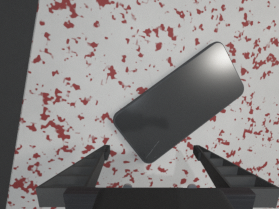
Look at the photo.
Estimate depth: the phone @ (180,103). Answer: Approx. 17.9 centimetres
how far away is the spot at pixel (103,76) from the camera in this shot Answer: Approx. 17.0 centimetres
The spot at pixel (272,131) vs the spot at pixel (99,114): is the first one farther from the camera? True or false? Answer: True
The spot at pixel (147,25) — depth? Answer: Approx. 17.1 centimetres
what is distance of the spot at pixel (207,57) to the camera Answer: Approx. 17.8 centimetres
Depth check: is the spot at pixel (194,127) in front of the spot at pixel (34,48) from the camera's point of view? True or false? Answer: False
